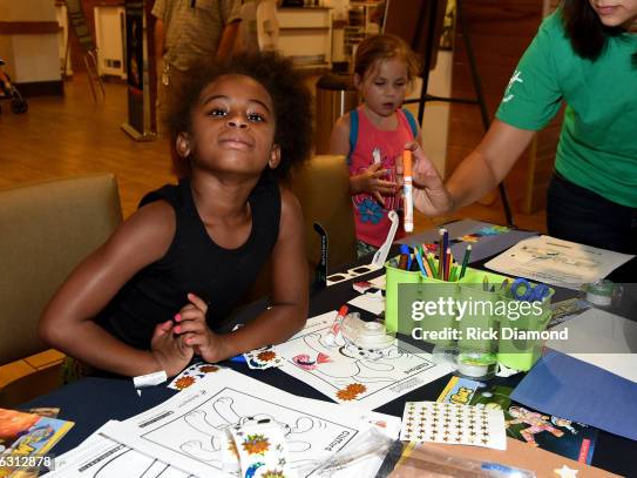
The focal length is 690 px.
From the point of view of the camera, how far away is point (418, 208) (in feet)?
4.82

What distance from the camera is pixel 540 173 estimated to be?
440 centimetres

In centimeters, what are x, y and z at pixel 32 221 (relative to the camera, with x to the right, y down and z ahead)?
(-59, -4, 144)

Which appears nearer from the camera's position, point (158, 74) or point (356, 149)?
point (356, 149)

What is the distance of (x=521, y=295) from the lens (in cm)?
107

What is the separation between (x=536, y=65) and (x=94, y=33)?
1028 cm

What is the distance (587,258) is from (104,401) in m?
1.10

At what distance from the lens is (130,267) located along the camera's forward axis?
1156 millimetres

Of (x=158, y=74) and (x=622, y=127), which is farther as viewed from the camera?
(x=158, y=74)

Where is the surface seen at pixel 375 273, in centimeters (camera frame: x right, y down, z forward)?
(12, 7, 148)

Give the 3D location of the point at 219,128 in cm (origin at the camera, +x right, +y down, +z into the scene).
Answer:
(-18, -20, 123)

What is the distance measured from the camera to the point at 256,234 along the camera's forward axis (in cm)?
133

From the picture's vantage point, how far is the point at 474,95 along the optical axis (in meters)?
4.35

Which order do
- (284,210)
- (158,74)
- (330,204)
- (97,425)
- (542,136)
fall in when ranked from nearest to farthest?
(97,425)
(284,210)
(330,204)
(542,136)
(158,74)

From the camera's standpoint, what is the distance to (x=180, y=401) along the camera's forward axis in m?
0.96

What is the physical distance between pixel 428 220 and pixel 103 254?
10.3 feet

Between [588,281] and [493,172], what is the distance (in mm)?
345

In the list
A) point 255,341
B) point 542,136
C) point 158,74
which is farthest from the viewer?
point 158,74

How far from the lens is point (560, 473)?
80 cm

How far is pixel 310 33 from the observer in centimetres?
1102

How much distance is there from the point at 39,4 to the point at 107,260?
26.9ft

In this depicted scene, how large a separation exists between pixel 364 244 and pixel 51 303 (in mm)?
1311

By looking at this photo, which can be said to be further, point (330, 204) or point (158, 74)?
point (158, 74)
